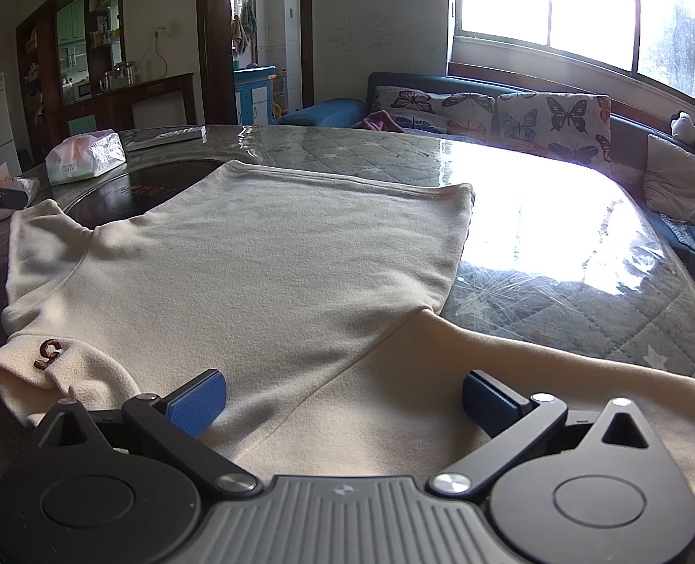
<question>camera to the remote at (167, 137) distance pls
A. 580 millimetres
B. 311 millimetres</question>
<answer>A</answer>
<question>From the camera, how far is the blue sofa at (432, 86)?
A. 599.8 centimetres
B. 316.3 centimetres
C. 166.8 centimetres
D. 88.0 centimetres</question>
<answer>C</answer>
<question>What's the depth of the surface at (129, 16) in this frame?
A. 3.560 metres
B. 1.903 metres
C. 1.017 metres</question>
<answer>B</answer>
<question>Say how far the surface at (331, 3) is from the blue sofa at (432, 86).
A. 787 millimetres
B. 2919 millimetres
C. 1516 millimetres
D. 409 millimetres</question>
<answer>A</answer>
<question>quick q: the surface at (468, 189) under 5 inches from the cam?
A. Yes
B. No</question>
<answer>B</answer>
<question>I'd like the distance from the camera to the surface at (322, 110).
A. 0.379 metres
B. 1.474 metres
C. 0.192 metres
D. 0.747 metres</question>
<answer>B</answer>
